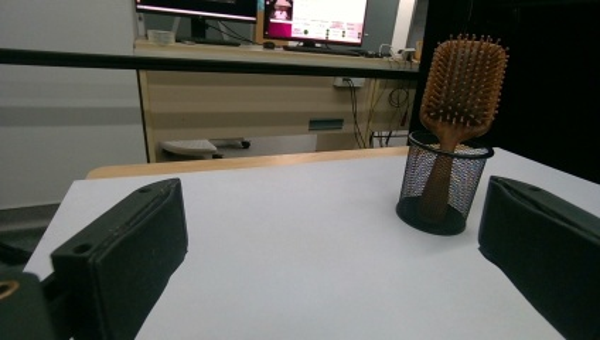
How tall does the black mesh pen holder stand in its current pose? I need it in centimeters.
9.6
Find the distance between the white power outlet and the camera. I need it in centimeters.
160.1
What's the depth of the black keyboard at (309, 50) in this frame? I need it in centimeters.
178.5
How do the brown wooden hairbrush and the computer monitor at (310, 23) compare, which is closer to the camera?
brown wooden hairbrush
